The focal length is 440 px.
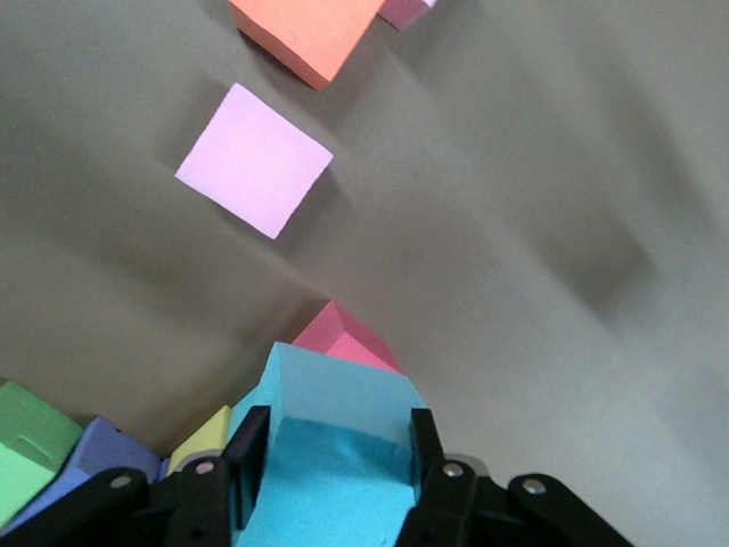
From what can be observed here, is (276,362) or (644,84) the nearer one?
(276,362)

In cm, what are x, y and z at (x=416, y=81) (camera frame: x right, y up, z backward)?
(3.3, 13.5, -30.2)

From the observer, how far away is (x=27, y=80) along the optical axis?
0.842 feet

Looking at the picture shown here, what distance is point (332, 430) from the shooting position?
0.430 ft

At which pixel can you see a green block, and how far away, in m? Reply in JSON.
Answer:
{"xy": [32, 445], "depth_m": 0.274}

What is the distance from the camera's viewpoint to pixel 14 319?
0.293 meters

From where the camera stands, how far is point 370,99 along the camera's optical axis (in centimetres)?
29.9

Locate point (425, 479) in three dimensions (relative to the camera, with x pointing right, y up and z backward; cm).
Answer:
(1.6, -5.5, -12.0)

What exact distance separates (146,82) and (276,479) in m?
0.253

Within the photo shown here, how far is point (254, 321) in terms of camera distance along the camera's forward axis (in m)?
0.328

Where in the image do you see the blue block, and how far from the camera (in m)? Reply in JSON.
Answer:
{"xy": [330, 445], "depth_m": 0.131}

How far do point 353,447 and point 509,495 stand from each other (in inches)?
1.83

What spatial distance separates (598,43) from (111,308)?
397 mm

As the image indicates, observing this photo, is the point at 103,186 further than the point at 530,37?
No

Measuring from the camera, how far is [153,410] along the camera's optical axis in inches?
13.07

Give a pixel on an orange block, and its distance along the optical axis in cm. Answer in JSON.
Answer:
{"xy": [305, 32], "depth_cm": 22.6}

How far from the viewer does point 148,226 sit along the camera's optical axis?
0.962ft

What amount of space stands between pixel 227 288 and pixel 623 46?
0.342 metres

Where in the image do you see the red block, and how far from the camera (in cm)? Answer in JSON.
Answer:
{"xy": [345, 339], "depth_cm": 28.3}

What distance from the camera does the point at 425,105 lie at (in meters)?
0.308

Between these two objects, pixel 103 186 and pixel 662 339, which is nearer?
pixel 103 186
